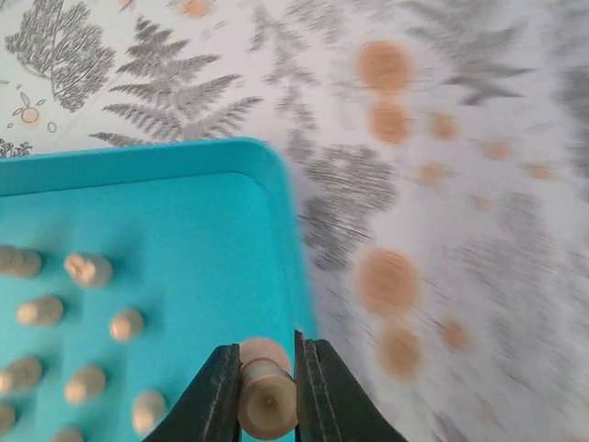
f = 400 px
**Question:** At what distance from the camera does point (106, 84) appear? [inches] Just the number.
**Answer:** 8.9

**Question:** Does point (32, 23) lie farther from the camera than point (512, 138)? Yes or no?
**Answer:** No

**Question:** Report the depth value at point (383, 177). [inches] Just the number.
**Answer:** 10.2

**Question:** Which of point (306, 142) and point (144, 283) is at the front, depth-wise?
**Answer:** point (144, 283)

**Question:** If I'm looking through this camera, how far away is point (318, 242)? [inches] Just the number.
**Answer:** 9.4

